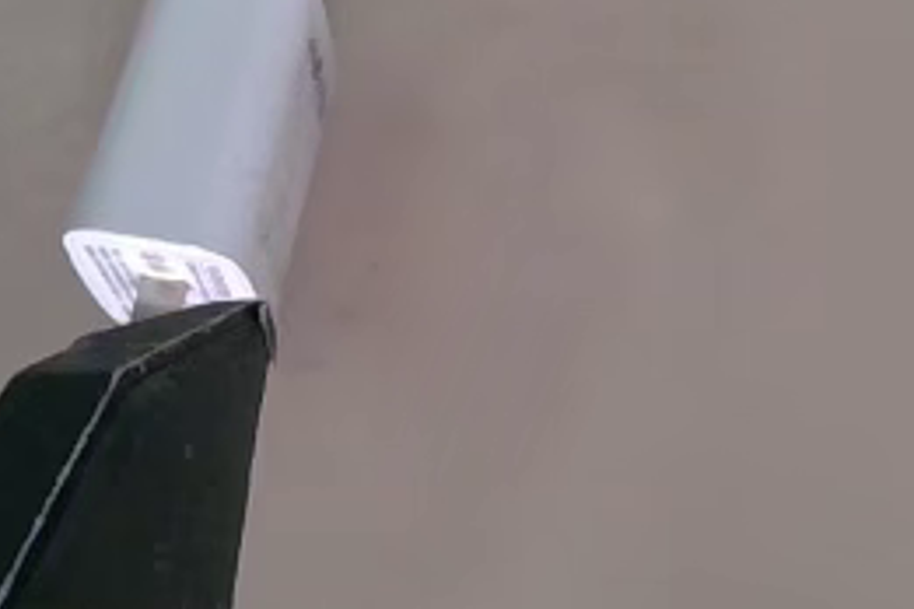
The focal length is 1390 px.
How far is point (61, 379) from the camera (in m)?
0.075
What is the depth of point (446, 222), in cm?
20.8
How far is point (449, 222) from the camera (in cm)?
20.8
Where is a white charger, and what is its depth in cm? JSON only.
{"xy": [194, 190], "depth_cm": 17.8}
